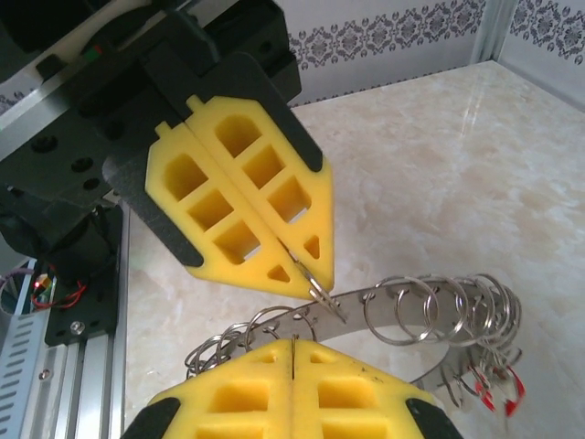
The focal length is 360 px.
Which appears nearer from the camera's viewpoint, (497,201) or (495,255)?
(495,255)

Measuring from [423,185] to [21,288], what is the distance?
52.4 cm

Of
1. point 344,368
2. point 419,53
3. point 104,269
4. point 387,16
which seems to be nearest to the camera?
point 344,368

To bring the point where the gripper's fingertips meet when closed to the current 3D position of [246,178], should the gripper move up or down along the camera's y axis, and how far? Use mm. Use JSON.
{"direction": "up", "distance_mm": 47}

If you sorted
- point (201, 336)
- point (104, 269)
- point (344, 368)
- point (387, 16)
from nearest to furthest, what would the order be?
point (344, 368)
point (201, 336)
point (104, 269)
point (387, 16)

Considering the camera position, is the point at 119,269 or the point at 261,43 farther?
the point at 119,269

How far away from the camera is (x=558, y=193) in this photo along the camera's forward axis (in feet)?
1.472

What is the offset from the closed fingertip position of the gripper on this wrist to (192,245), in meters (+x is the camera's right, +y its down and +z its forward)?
(-0.028, -0.029, 0.005)

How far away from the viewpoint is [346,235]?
0.436m

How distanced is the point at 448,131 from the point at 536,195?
0.547ft

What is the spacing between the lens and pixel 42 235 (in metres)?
0.332

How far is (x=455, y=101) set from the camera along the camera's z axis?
0.614 metres

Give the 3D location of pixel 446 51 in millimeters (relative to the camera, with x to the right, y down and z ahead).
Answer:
(317, -353, 734)

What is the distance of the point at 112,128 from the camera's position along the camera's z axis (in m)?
0.102

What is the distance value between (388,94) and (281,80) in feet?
1.856

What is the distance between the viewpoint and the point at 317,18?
62.0 centimetres

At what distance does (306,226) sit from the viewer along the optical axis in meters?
0.101

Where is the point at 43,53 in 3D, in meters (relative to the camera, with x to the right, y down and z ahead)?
(-0.069, -0.047, 0.099)

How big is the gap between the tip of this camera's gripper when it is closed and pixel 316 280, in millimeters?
22

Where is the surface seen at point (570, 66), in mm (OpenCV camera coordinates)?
(469, -265, 600)

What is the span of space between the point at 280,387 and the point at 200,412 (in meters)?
0.015

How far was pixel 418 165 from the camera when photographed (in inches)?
20.10

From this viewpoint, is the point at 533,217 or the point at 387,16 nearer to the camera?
the point at 533,217

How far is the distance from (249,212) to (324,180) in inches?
0.90

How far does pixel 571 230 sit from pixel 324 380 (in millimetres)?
462

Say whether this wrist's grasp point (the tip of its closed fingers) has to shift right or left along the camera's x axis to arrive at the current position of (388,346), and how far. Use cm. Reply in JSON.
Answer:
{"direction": "right", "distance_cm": 9.0}

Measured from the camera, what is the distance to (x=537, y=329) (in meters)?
0.335
